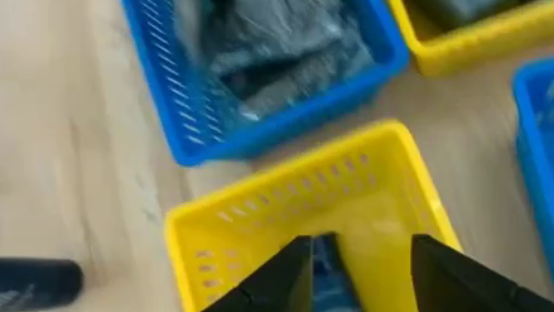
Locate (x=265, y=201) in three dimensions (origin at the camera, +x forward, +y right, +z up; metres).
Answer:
(0.192, -0.005, -0.021)

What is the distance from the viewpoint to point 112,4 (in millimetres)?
303

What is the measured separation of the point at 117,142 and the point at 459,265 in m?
0.240

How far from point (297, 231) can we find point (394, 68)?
10.0cm

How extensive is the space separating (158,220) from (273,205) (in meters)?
0.089

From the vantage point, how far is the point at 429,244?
0.304 feet

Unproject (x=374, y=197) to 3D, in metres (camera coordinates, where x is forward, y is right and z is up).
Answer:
(0.212, 0.052, -0.022)

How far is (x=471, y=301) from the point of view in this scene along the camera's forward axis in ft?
0.219

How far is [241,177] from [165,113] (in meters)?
0.062

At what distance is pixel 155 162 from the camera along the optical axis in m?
0.262

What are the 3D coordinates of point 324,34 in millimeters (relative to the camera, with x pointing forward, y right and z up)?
(187, 22, 54)

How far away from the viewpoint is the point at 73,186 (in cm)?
27.5

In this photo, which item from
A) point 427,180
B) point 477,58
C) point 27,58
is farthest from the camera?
point 27,58

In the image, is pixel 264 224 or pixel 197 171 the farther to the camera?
pixel 197 171

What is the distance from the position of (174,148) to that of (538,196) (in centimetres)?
16.3

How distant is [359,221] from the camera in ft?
0.698

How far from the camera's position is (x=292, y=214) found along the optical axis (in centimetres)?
21.1

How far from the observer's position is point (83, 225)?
265 millimetres

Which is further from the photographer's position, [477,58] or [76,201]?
[76,201]

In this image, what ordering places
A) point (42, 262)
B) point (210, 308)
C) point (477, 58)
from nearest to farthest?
point (210, 308)
point (477, 58)
point (42, 262)

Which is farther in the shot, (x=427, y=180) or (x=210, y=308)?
(x=427, y=180)

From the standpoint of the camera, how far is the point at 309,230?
219mm

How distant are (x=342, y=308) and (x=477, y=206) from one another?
87 millimetres
